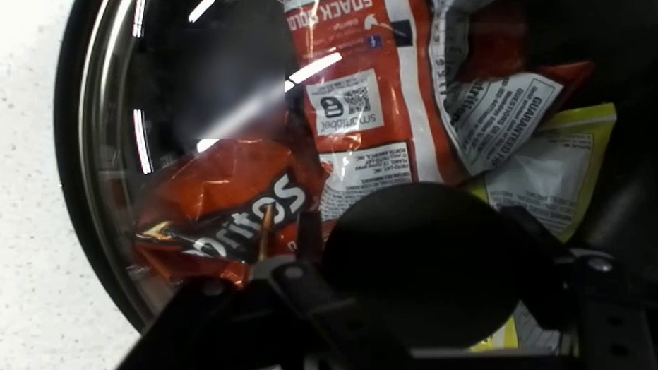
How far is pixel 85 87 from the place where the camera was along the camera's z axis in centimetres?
20.1

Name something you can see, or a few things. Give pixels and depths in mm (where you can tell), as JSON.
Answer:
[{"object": "clear glass lid", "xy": [200, 82]}, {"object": "round black knob", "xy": [419, 258], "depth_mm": 149}]

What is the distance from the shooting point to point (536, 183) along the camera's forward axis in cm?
22.1

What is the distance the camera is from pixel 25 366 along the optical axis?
33.9cm

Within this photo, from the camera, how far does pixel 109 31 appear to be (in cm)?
19.5

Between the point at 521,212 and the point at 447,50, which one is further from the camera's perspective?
the point at 447,50

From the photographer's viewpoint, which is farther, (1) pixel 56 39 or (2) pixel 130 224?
(1) pixel 56 39

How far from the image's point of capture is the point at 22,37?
10.01 inches

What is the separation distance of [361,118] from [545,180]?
3.26 inches

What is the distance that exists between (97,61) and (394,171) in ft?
0.415

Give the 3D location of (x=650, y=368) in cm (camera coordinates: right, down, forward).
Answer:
(5.0, 2.8, 8.1)

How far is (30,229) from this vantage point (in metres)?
0.298

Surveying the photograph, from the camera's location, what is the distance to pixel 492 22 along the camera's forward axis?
222mm

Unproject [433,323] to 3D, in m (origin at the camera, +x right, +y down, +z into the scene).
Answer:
(0.030, 0.040, 0.150)

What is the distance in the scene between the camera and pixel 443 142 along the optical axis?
0.202 metres

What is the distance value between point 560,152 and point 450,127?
0.056 m

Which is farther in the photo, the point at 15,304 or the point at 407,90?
the point at 15,304
